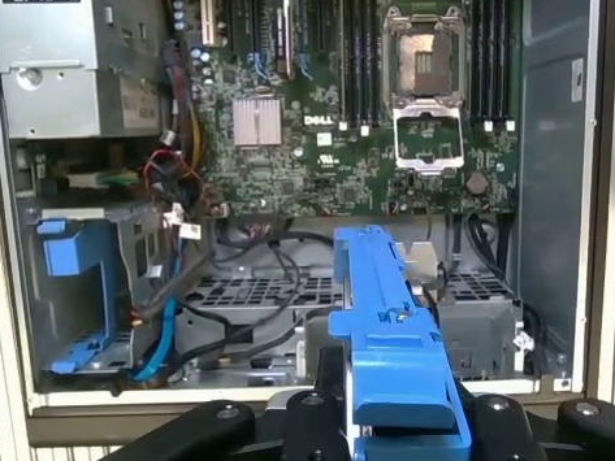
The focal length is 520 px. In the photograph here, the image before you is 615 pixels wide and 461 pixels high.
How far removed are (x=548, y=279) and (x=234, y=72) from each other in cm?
33.8

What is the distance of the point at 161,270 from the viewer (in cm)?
44.4

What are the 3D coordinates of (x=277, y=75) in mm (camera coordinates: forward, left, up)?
(485, 28, 147)

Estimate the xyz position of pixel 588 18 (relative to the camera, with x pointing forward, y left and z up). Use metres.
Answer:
(0.336, -0.193, 0.146)

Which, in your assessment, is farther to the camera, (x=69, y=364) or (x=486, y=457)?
(x=69, y=364)

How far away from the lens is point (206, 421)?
10.7 cm

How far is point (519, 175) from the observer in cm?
49.4

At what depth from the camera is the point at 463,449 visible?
98 millimetres

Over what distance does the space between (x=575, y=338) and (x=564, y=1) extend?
0.835 ft

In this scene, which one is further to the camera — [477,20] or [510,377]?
[477,20]

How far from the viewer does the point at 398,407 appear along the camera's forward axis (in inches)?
3.93

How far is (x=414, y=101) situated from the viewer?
1.578 feet

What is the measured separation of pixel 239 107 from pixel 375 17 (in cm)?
15.1

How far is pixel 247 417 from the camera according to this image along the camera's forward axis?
109 millimetres

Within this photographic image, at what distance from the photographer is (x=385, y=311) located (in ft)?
0.448

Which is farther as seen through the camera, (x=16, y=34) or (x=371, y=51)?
(x=371, y=51)

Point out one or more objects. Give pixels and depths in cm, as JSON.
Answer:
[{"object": "disk", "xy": [397, 374], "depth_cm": 10.7}, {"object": "open case", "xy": [559, 152], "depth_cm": 39.4}]

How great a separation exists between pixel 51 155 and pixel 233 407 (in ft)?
1.150
